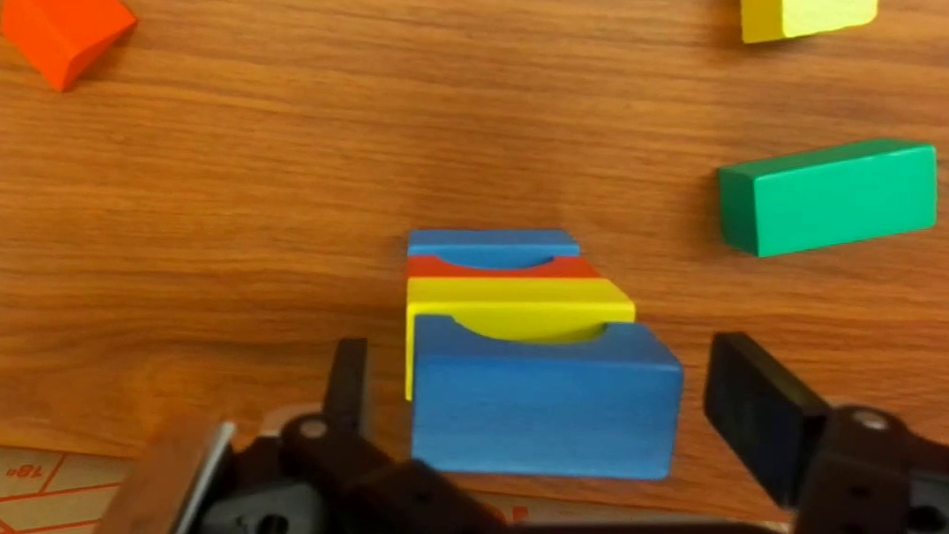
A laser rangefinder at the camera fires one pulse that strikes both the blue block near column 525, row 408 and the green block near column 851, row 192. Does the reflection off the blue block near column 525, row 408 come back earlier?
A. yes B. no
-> A.
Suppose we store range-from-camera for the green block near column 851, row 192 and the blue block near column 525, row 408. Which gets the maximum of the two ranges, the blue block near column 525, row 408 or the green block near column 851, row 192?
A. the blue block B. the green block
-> B.
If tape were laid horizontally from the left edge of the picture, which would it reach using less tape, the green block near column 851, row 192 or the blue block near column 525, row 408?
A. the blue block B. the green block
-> A.
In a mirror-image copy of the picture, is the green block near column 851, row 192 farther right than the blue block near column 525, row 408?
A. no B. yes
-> A.
